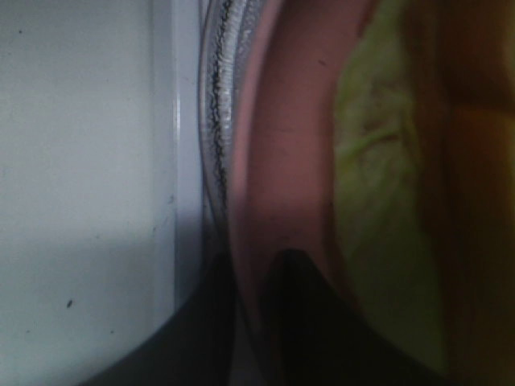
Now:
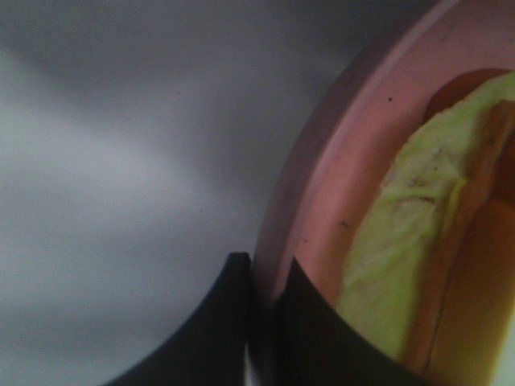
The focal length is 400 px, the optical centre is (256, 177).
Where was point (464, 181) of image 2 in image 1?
moved
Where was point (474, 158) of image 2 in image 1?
moved
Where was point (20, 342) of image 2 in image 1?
out of view
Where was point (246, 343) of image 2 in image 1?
on the gripper
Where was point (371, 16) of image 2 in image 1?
out of view
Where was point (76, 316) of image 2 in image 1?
out of view
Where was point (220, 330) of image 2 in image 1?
on the gripper
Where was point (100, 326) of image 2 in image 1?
out of view
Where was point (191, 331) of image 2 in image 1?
on the gripper
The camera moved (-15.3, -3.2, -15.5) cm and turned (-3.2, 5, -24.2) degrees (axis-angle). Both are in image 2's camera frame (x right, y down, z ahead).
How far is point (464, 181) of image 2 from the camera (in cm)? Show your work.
In image 1: it moved, so can't triangulate
Depth by eye ≈ 11.3 cm
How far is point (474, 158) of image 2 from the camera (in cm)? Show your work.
In image 1: it moved, so can't triangulate
Depth by eye ≈ 11.3 cm
